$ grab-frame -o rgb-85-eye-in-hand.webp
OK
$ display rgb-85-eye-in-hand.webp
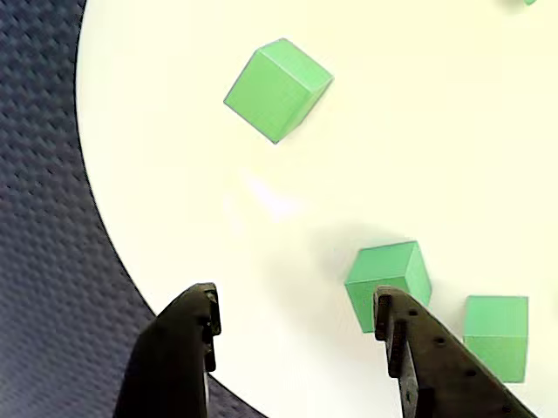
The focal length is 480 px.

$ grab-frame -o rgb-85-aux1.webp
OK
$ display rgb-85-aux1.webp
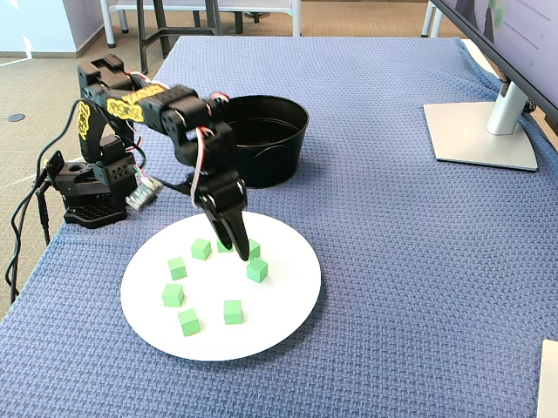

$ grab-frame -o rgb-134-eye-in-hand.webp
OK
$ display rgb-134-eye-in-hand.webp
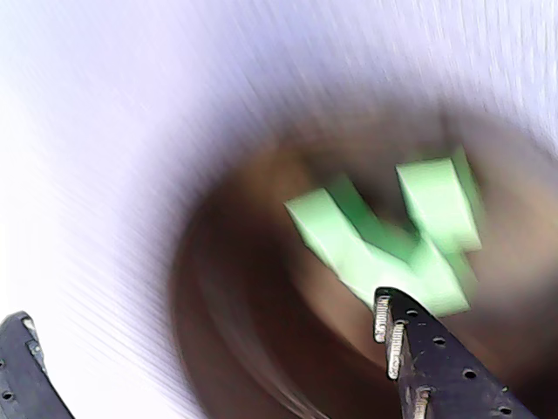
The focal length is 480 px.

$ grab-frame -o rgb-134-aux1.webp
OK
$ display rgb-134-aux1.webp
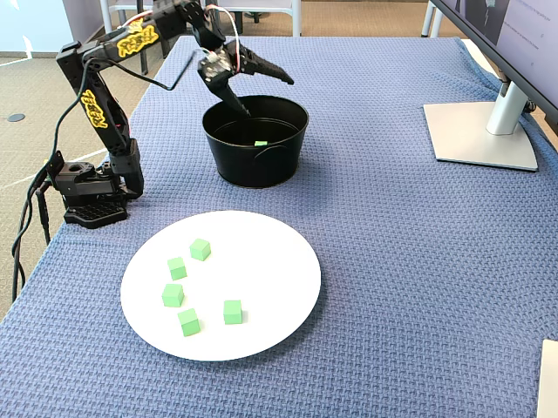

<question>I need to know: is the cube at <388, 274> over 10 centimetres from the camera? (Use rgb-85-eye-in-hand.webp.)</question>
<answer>yes</answer>
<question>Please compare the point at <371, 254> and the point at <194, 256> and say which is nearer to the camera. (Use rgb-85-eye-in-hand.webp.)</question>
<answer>the point at <371, 254></answer>
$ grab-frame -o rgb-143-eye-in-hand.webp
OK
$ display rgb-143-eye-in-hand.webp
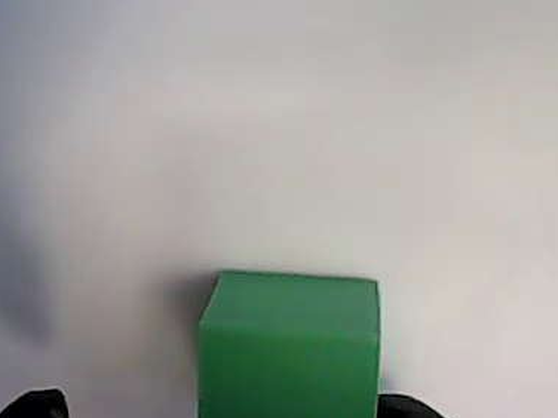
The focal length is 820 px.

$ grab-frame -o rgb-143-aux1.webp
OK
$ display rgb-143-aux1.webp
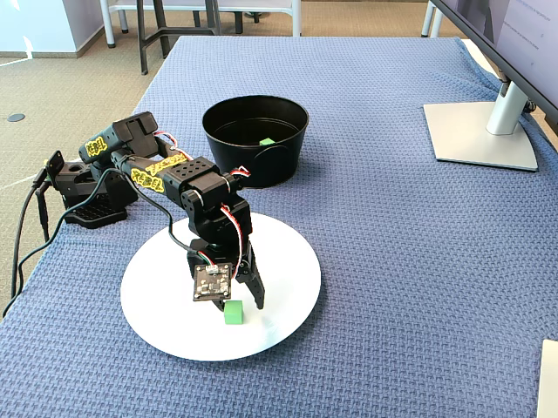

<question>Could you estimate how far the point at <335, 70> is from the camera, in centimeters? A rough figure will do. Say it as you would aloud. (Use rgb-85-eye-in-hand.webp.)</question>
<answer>fifteen centimetres</answer>
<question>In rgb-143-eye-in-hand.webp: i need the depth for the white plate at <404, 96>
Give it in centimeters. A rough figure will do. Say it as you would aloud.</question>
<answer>eleven centimetres</answer>
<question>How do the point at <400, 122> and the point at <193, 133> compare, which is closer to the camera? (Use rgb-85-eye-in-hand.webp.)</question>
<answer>the point at <400, 122></answer>
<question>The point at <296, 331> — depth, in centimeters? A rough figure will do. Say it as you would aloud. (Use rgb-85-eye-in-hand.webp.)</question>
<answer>twenty centimetres</answer>
